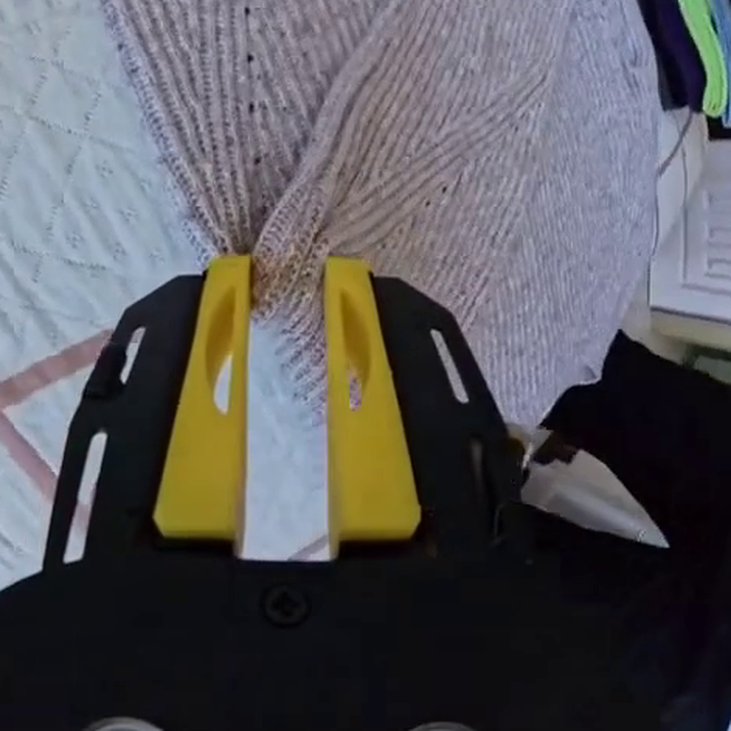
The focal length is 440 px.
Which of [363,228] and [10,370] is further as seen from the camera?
[363,228]

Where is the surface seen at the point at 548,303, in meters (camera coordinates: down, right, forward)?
(-0.053, 0.179, 0.409)

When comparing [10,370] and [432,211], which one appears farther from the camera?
[432,211]

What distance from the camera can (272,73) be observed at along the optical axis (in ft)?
0.635

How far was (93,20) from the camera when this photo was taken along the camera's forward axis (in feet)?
0.455

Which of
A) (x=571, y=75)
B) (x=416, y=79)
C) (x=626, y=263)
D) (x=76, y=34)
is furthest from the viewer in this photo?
(x=626, y=263)

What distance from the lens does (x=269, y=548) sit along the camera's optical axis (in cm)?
30.6

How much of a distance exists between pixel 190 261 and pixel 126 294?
3.8 centimetres

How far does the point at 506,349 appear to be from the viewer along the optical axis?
1.263 feet

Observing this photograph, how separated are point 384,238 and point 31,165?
19.8 cm

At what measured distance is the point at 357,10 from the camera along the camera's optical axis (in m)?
0.204

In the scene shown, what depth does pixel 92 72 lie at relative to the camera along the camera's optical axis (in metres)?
0.149

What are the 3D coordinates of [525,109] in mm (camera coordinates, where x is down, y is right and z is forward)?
(-196, 139, 305)

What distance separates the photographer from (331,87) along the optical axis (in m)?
0.210

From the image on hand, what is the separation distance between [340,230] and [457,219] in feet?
0.338

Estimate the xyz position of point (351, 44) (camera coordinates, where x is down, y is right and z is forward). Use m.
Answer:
(-0.184, 0.000, 0.209)

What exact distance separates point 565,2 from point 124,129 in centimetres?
43.4

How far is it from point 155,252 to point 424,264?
0.556ft

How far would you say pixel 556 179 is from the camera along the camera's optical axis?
1.172 feet

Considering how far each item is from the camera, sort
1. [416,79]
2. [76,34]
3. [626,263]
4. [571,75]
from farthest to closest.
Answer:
1. [626,263]
2. [571,75]
3. [416,79]
4. [76,34]

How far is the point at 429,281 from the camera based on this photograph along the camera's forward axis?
291 mm

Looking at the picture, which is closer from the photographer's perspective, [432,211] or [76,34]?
[76,34]

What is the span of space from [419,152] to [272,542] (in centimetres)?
28.6
